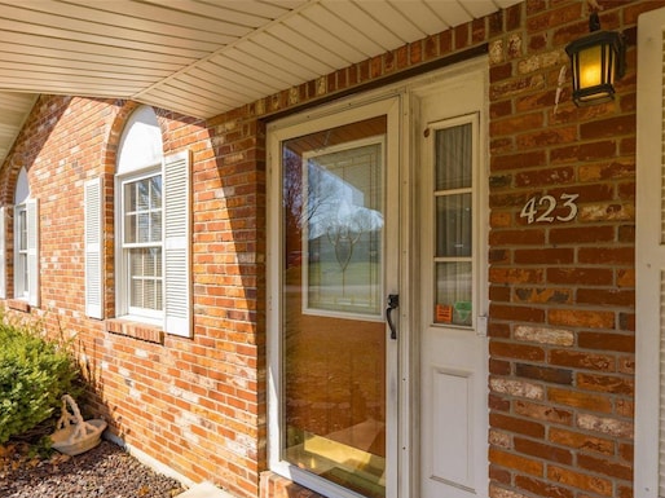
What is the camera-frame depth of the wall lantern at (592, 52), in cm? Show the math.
Opposite edges: (590, 12), (603, 99)
Physical size across the view ~ 29.9 cm
Size in pixels = sqrt((603 - 590)**2 + (99 - 12)**2) = 88 px
Focal length ~ 460 px
Depth = focal length * physical size / size in pixels = 460 * 29.9 / 88 = 156.3 cm
